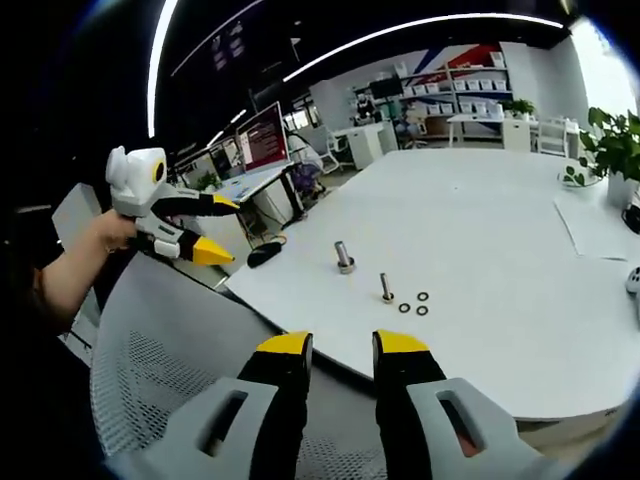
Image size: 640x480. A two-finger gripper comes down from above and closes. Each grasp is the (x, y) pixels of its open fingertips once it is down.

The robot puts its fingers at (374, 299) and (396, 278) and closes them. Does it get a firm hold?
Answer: Yes

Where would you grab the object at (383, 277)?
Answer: [[371, 293], [400, 283]]

